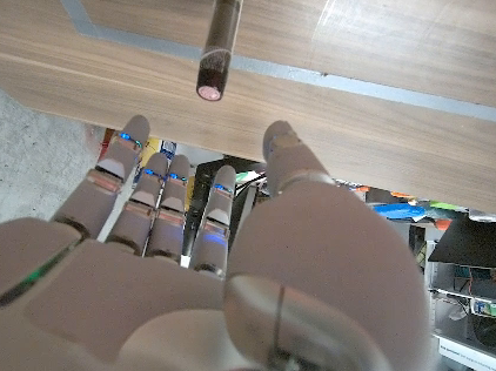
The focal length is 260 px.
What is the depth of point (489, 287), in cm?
182.3
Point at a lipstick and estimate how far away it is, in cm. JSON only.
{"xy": [220, 40], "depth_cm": 16.0}
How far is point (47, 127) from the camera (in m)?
0.579
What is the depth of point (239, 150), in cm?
46.0
